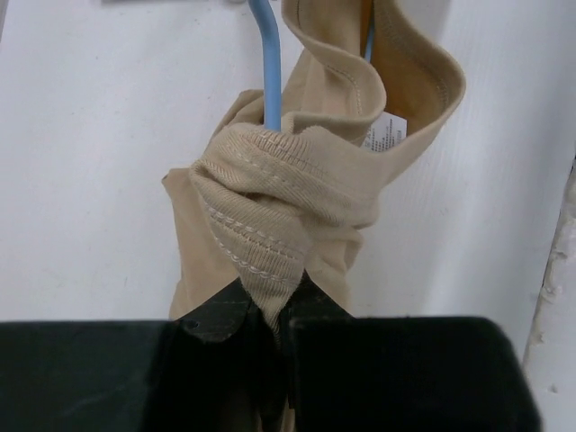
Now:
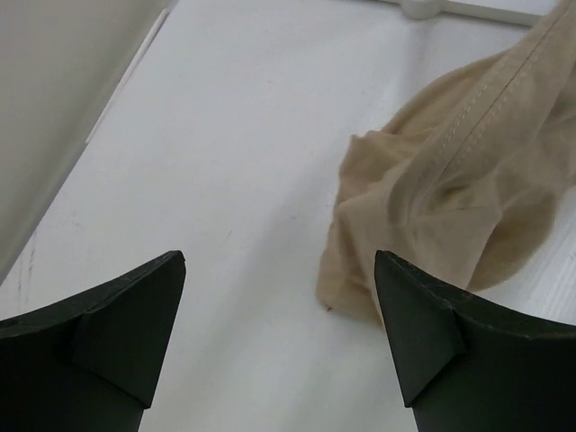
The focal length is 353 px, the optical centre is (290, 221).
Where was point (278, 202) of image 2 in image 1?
[159, 236]
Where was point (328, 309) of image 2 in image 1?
hidden
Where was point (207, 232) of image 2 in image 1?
[102, 284]
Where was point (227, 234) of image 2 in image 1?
[121, 281]
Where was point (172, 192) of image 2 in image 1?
[57, 253]
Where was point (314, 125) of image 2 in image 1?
[170, 145]
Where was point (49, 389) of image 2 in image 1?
on the gripper
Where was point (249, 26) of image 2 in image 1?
[78, 54]
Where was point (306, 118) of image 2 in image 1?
[160, 140]
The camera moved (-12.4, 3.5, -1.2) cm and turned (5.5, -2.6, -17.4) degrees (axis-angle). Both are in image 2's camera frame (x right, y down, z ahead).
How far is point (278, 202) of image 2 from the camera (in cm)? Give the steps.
In image 1: (159, 236)
Lens distortion: small
Without the rotation = (159, 236) rotated by (-5.5, 2.6, 17.4) degrees = (173, 232)
Parallax in x = 173 - 278 = -105 px
Pixels from centre = 173 - 290 = -117 px
Depth = (focal length * move right - pixels from centre * move ahead) / parallax = (353 * (-12.4) - (-117) * (-1.2)) / (-105) = (-4377.2 - 140.4) / (-105) = -4517.6 / (-105) = 43.0 cm
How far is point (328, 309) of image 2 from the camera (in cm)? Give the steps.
In image 1: hidden, so can't triangulate
Depth by eye ~ 38.6 cm
